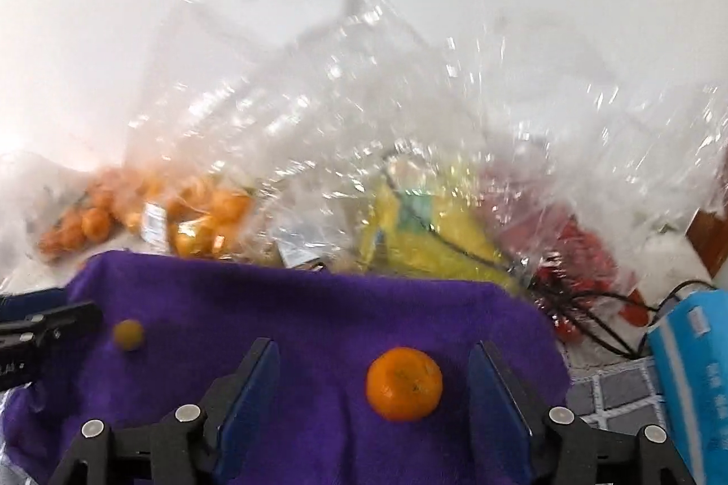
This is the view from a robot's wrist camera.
If you're looking at the yellow-green fruit at (127, 334) in the image and want to look at the small orange at (403, 387) next, which way do you shift your gaze, left or right?
right
A point further along the ray from the yellow-green fruit at (127, 334) past the small orange at (403, 387) lies on which side of the small orange at (403, 387), right or left?
right
